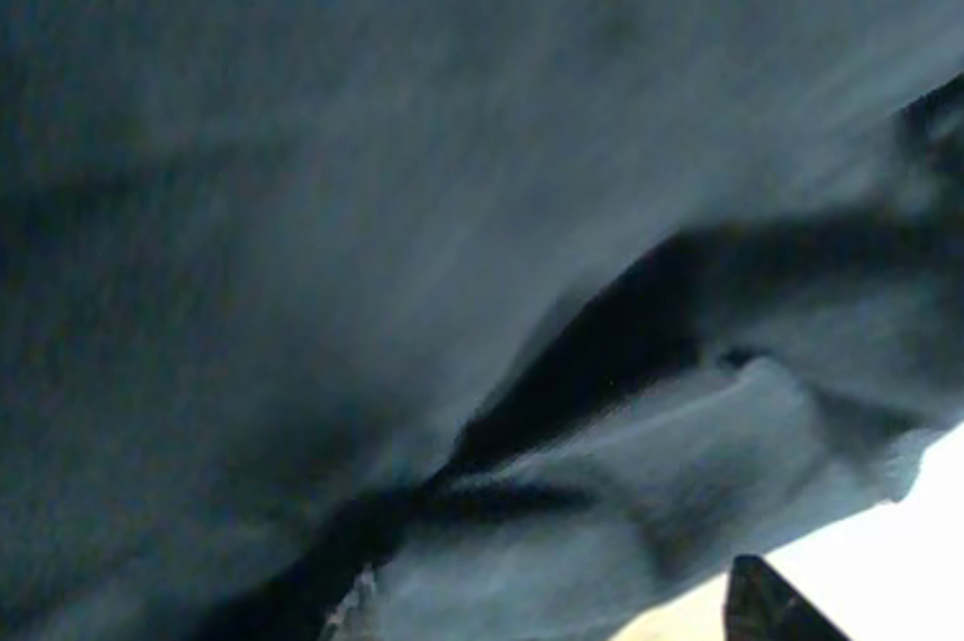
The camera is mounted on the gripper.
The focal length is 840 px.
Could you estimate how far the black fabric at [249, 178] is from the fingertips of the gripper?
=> 58 millimeters
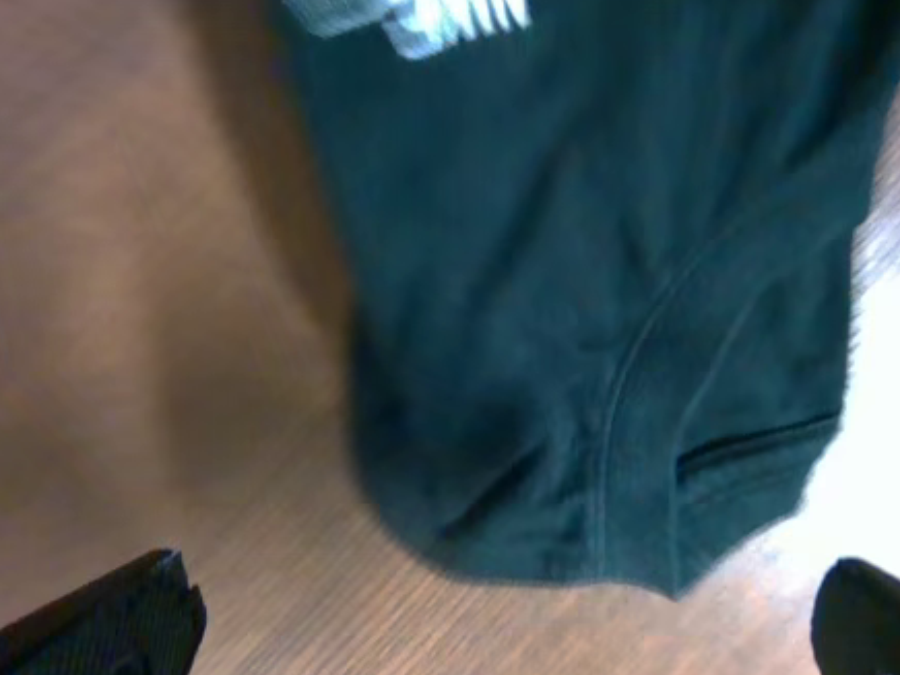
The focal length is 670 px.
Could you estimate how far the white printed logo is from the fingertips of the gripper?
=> 116 millimeters
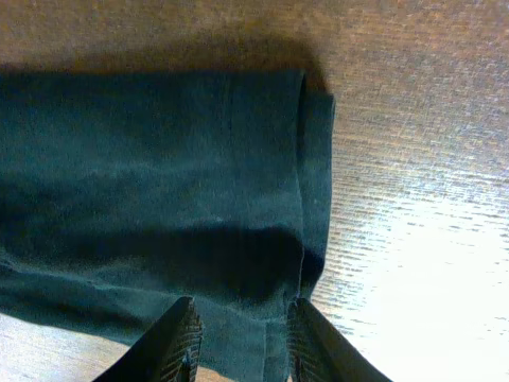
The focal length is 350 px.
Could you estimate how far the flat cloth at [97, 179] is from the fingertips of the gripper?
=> 86 millimeters
